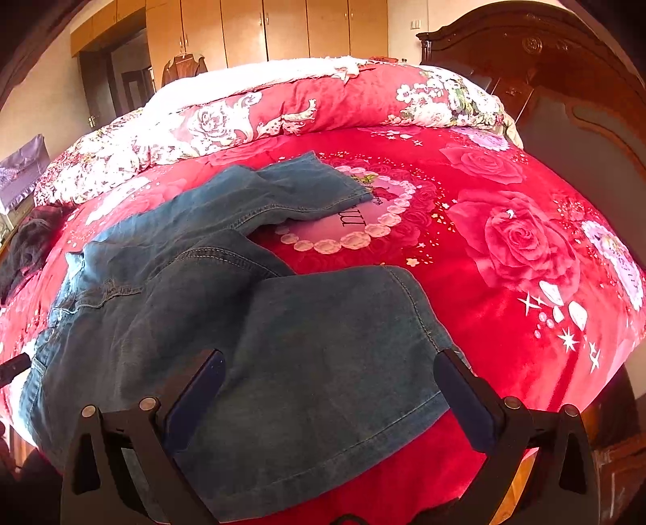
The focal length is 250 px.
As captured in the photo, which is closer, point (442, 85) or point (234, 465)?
point (234, 465)

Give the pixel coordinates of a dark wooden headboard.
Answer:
(565, 81)

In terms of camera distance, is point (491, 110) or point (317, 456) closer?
point (317, 456)

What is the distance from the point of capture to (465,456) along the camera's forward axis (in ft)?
0.409

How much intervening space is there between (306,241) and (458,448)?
254 mm

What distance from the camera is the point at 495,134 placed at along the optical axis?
2.087 feet

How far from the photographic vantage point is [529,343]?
0.568 ft

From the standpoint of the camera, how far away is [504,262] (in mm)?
246

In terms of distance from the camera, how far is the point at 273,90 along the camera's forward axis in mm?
484

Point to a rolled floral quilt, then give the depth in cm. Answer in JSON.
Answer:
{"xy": [283, 109], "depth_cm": 50.5}

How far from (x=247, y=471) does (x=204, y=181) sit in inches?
19.18

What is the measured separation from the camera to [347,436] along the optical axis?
0.446 ft

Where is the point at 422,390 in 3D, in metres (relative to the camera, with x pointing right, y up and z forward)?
(0.064, -0.078, 0.151)

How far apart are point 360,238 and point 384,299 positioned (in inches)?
4.31

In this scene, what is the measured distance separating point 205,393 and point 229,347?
0.293 feet

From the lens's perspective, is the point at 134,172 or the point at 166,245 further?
the point at 134,172

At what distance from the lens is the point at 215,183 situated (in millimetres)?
366

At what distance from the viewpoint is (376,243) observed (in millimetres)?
274

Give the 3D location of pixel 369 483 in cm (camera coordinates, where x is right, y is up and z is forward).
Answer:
(2.7, -13.7, 12.2)
